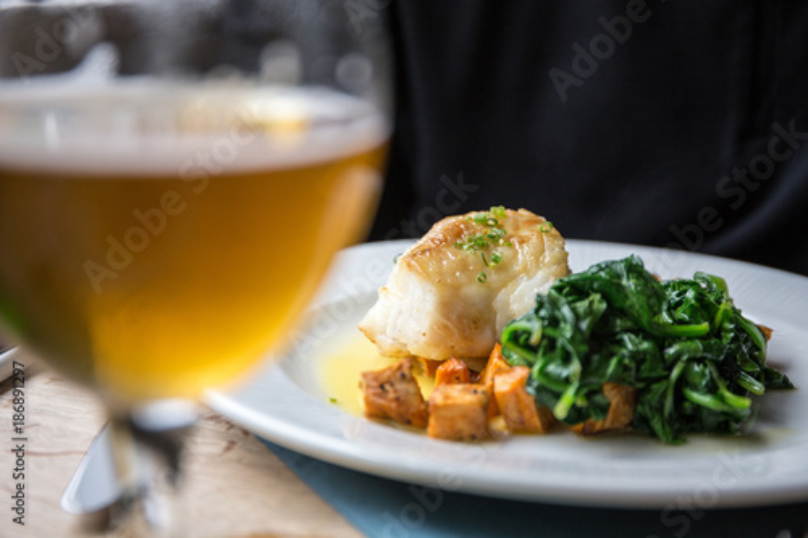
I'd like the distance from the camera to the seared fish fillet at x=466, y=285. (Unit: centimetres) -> 52.0 centimetres.
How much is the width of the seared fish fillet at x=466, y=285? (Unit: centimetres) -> 5.2 centimetres.
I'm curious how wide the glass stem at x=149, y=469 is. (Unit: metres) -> 0.014 metres.
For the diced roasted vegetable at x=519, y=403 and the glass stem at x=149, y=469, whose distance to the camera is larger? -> The diced roasted vegetable.
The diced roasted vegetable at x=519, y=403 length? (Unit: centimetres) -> 2.6 centimetres.
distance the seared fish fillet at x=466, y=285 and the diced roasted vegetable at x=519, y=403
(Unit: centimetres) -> 7.9 centimetres.
